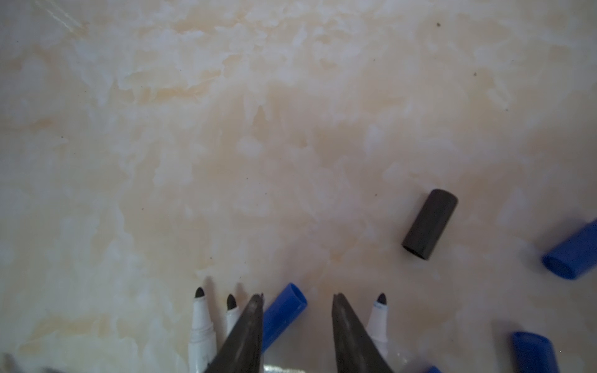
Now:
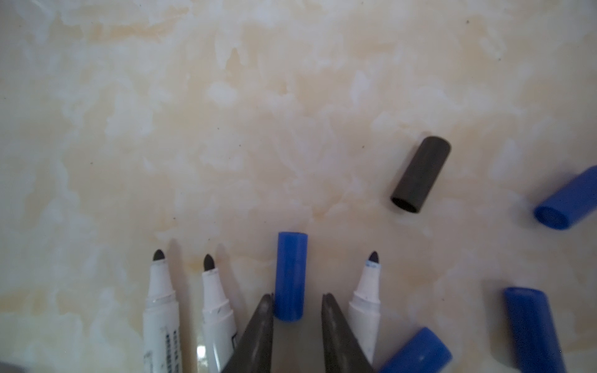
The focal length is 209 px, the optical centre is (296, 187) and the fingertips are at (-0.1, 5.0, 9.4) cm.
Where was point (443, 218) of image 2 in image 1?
[453, 263]
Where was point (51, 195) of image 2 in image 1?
[111, 236]
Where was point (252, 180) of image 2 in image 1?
[277, 224]
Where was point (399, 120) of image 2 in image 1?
[409, 170]
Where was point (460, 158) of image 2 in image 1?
[468, 206]
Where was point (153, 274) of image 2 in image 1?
[196, 309]
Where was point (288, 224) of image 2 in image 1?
[308, 265]
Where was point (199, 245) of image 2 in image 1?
[232, 282]
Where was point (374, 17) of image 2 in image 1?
[386, 73]
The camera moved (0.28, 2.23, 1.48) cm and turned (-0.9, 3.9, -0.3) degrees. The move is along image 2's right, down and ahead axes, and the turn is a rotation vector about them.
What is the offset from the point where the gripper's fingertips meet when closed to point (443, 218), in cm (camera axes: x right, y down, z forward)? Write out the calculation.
Same point in image 1: (453, 263)
Lens distortion: small, but non-square pixels can throw off triangulation
Depth ≈ 10.4 cm
Right of the camera = (x - centre x) * depth / focal length = (443 - 296) * 10.4 / 209 = 7.3 cm
Down from the camera = (y - centre y) * depth / focal length = (218 - 187) * 10.4 / 209 = 1.5 cm
From the fingertips = (right, down, depth) - fingertips = (7.3, 1.5, 10.4) - (-0.1, 5.0, 9.4) = (7.4, -3.5, 1.0) cm
Would closing now pinch that exact spot? no
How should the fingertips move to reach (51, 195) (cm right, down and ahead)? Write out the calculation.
Same point in image 1: (111, 236)
Lens distortion: small, but non-square pixels can throw off triangulation
Depth ≈ 11.0 cm
Right of the camera = (x - centre x) * depth / focal length = (51 - 296) * 11.0 / 209 = -12.9 cm
Down from the camera = (y - centre y) * depth / focal length = (195 - 187) * 11.0 / 209 = 0.4 cm
From the fingertips = (right, down, depth) - fingertips = (-12.9, 0.4, 11.0) - (-0.1, 5.0, 9.4) = (-12.8, -4.6, 1.6) cm
Would closing now pinch that exact spot? no
